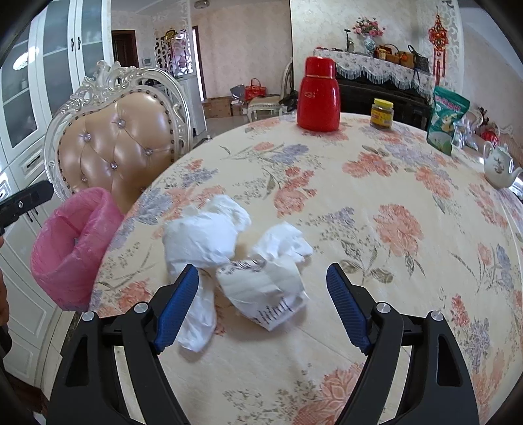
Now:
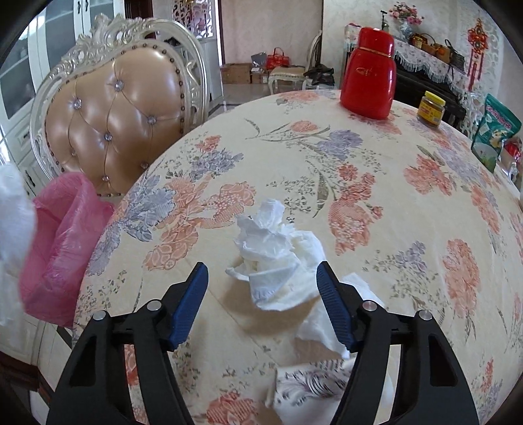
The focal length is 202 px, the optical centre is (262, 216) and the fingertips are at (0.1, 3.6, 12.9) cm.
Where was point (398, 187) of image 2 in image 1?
[334, 176]
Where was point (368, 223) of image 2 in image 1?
[304, 199]
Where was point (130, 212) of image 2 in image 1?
[141, 210]
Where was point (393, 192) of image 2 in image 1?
[328, 179]
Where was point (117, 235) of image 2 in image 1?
[132, 224]
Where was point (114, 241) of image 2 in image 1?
[130, 228]
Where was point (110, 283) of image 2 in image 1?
[127, 252]
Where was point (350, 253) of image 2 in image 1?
[287, 216]
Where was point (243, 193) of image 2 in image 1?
[217, 191]
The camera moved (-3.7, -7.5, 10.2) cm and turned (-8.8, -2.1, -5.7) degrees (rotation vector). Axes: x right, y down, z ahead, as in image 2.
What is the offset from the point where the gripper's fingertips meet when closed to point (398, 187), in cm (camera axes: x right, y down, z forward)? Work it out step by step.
Same point in image 1: (334, 176)
Lens distortion: too large to triangulate
Depth ≈ 24.0 cm
Right of the camera ≈ 19.5 cm
Down from the camera ≈ -4.1 cm
From the fingertips = (right, down, depth) − fingertips = (19.5, -4.1, 24.0) − (0.1, 3.6, 12.9) = (19.4, -7.7, 11.1) cm
Between the fingers? no
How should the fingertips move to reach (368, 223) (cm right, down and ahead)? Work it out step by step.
Same point in image 1: (304, 199)
Lens distortion: too large to triangulate
Depth ≈ 20.2 cm
Right of the camera ≈ 11.8 cm
Down from the camera ≈ 0.8 cm
From the fingertips = (right, down, depth) − fingertips = (11.8, 0.8, 20.2) − (0.1, 3.6, 12.9) = (11.7, -2.8, 7.3) cm
Between the fingers? no
